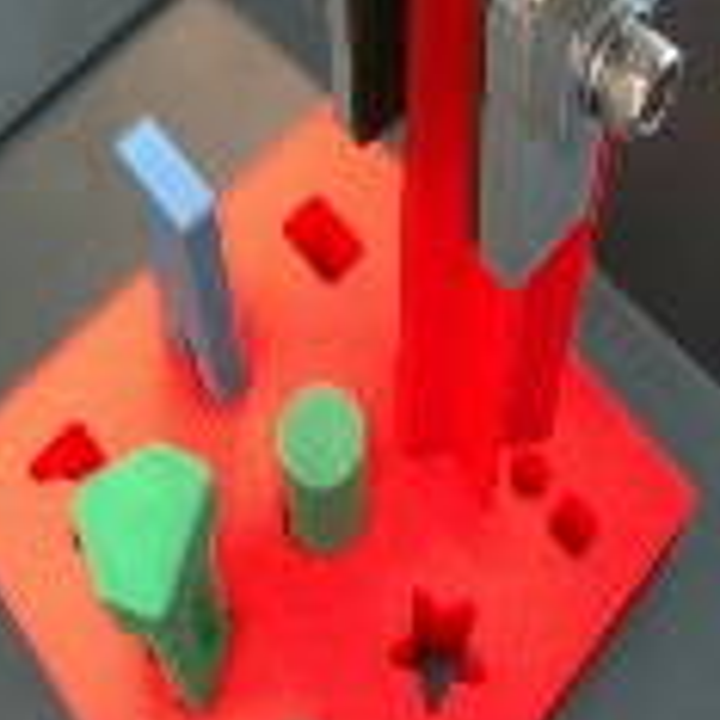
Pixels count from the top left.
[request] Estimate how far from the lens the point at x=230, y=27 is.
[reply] 57.0 centimetres.
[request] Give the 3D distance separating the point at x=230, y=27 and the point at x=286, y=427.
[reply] 27.2 centimetres.
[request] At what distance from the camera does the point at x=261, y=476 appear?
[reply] 40.9 centimetres.
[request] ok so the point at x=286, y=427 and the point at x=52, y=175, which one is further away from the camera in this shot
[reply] The point at x=52, y=175.
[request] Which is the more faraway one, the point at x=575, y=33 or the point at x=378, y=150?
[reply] The point at x=378, y=150.
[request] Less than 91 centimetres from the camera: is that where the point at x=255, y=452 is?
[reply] Yes.
